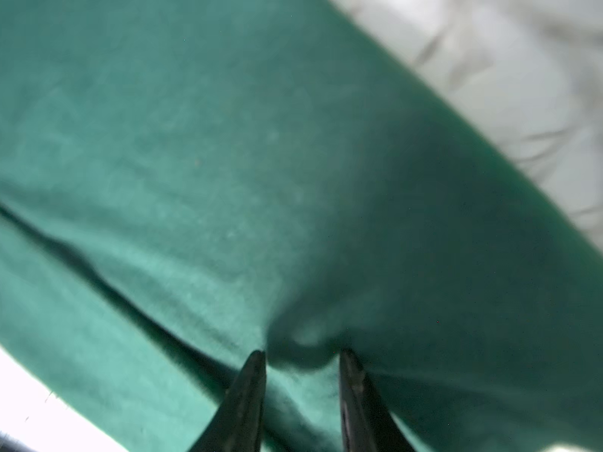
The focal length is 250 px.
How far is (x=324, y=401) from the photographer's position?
0.318 feet

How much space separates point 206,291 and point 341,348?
0.053 m

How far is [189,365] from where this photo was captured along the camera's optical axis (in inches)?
4.41

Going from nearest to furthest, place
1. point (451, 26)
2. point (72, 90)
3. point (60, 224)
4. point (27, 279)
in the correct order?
point (451, 26)
point (72, 90)
point (60, 224)
point (27, 279)

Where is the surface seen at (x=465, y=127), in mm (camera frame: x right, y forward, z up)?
(38, 58, 21)

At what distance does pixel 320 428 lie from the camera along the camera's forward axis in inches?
4.01

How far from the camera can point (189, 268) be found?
0.307 ft

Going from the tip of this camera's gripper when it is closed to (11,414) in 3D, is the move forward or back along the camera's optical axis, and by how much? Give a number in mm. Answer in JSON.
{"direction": "forward", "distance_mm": 165}

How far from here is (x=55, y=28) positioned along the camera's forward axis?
0.069 metres

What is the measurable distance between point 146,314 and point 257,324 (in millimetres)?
49

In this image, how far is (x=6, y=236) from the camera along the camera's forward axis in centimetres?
10.8

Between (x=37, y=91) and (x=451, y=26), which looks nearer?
(x=451, y=26)

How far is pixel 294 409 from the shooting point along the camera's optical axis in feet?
0.338

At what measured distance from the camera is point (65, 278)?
107mm

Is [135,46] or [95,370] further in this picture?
[95,370]

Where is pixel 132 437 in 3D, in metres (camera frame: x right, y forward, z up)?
(-0.100, 0.153, -0.117)

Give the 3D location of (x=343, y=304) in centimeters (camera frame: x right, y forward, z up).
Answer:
(1.3, 8.3, -2.4)

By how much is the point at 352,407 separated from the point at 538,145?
7.9 cm

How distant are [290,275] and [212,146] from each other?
0.147 feet

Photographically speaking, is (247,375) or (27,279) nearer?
(247,375)

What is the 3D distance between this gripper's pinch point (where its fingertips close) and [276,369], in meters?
0.010

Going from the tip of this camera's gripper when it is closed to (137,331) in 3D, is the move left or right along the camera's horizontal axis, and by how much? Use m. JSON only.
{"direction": "left", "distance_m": 0.069}

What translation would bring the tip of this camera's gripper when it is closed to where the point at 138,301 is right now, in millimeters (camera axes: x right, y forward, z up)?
(-66, 10, 19)

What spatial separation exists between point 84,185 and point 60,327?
0.085m

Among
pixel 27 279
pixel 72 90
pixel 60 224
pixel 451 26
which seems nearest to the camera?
pixel 451 26

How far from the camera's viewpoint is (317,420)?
0.101m
